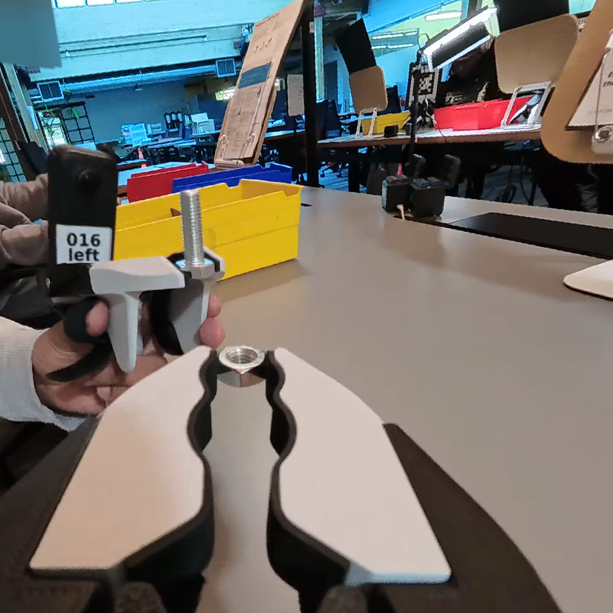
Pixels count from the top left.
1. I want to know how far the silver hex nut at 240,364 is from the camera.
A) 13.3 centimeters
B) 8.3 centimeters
A) 13.3 centimeters
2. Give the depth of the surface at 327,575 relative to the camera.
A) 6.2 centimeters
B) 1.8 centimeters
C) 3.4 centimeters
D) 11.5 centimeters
A) 6.2 centimeters
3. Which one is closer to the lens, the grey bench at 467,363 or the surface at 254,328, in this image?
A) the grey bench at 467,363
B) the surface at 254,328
A) the grey bench at 467,363
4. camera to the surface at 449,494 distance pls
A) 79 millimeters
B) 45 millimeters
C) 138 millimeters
A) 79 millimeters
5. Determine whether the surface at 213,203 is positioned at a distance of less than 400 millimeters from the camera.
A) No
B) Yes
A) No
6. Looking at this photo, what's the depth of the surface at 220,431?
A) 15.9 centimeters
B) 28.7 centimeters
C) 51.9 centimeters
B) 28.7 centimeters
